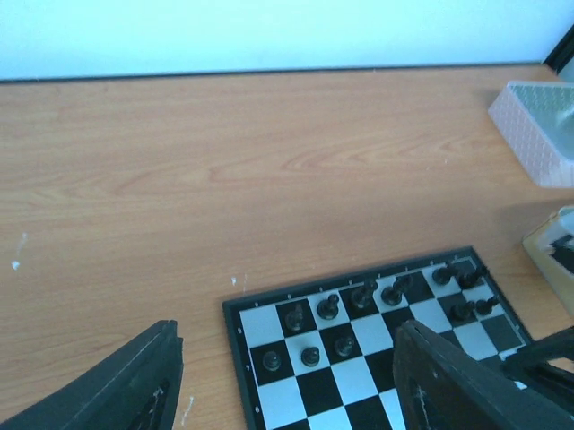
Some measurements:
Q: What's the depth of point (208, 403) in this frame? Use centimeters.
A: roughly 28.3 cm
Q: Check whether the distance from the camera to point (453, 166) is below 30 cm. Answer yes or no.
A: no
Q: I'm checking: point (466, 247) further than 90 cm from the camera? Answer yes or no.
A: no
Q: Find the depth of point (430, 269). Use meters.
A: roughly 0.365 m
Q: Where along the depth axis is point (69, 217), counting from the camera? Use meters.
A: roughly 0.366 m
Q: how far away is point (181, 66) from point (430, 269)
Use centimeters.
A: roughly 47.6 cm
